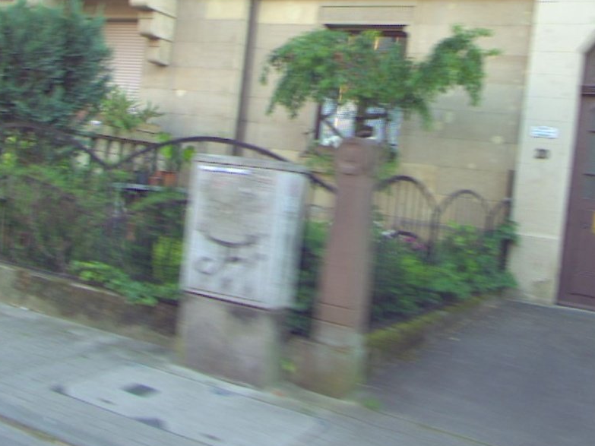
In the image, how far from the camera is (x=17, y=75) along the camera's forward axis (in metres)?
6.68

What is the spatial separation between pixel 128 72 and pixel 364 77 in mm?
6034

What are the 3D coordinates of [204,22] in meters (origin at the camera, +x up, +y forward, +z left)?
(3.32, 12.62, 1.61)

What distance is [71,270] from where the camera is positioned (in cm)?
672

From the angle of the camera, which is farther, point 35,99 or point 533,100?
point 533,100

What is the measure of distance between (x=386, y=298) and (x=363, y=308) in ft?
4.45

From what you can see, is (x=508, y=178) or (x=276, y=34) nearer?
(x=508, y=178)

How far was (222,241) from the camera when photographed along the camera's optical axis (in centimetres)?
528

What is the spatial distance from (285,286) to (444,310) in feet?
10.3

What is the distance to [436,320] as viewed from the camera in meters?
7.39

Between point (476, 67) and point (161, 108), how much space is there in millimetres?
6352

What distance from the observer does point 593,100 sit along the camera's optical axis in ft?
33.9

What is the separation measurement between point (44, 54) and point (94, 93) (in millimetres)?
597

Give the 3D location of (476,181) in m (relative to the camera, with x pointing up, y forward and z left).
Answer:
(0.58, 10.91, -2.55)

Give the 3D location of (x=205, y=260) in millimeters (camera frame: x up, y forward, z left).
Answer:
(-260, 5368, 664)

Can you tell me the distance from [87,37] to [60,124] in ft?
2.80

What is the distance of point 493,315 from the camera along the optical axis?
29.8 feet

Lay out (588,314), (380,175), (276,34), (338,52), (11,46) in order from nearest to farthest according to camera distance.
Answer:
1. (380,175)
2. (11,46)
3. (338,52)
4. (588,314)
5. (276,34)

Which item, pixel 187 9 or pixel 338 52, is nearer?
pixel 338 52

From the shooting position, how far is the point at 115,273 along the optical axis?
6251 mm

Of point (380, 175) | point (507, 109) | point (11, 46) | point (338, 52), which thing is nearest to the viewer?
point (380, 175)

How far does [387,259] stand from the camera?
684 cm

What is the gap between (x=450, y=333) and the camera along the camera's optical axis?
7709mm
